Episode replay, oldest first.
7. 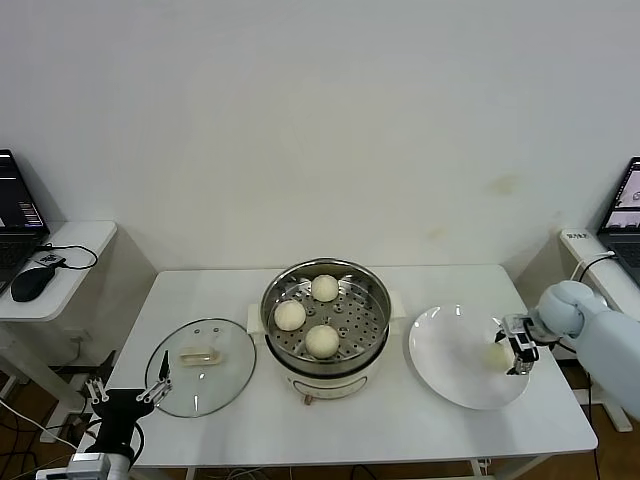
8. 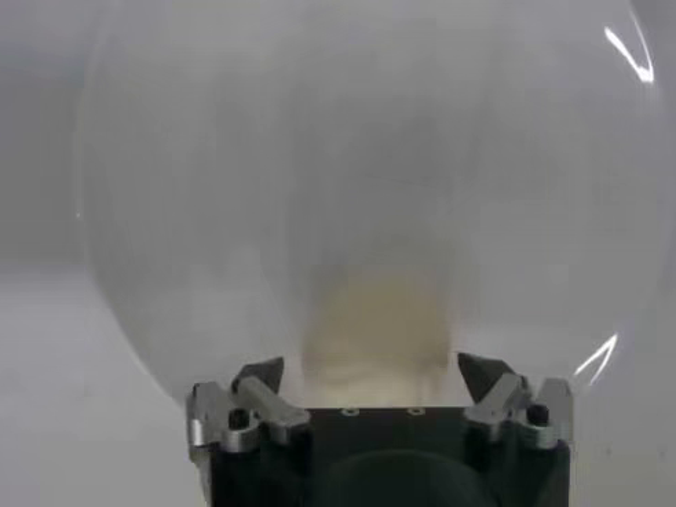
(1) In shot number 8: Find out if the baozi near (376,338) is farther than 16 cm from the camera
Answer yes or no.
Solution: yes
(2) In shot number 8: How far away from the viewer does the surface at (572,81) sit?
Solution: Roughly 25 cm from the viewpoint.
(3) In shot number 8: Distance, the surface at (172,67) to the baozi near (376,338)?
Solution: About 17 cm.
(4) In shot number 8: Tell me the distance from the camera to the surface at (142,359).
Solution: I'd say 22 cm.
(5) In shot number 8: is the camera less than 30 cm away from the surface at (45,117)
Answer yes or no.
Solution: yes
